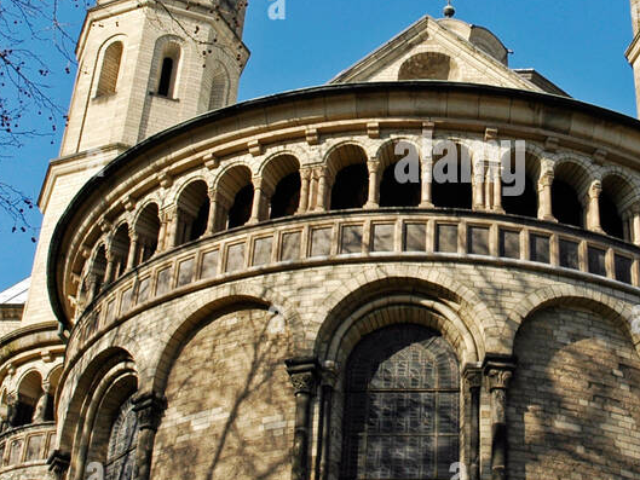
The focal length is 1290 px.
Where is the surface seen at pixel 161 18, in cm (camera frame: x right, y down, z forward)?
(-411, -579, 3422)

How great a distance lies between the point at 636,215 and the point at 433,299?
391cm

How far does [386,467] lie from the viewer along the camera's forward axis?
17.4 meters

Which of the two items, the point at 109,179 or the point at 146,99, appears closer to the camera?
the point at 109,179

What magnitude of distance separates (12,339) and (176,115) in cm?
725

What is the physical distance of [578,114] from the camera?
19.8 metres

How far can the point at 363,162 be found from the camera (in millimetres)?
20075

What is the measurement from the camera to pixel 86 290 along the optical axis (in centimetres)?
2266

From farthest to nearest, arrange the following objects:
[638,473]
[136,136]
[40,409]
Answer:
[136,136], [40,409], [638,473]

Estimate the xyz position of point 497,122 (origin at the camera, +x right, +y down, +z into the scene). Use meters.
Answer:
(2.74, -1.81, 19.68)

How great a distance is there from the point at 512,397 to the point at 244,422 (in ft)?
12.1

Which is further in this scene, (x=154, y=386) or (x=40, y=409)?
(x=40, y=409)

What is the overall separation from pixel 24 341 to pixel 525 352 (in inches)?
551

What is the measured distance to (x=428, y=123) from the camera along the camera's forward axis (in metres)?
19.6

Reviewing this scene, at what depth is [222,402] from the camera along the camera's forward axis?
18.4 meters

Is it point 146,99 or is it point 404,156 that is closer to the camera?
point 404,156

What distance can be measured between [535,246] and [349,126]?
3444mm

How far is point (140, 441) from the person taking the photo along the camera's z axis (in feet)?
61.7

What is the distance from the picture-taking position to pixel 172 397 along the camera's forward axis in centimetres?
1913

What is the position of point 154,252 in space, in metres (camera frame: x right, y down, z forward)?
(-2.65, 0.19, 21.18)

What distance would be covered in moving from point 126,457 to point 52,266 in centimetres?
591

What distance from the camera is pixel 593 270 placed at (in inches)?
740

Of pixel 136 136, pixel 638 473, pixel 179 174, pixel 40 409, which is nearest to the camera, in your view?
pixel 638 473
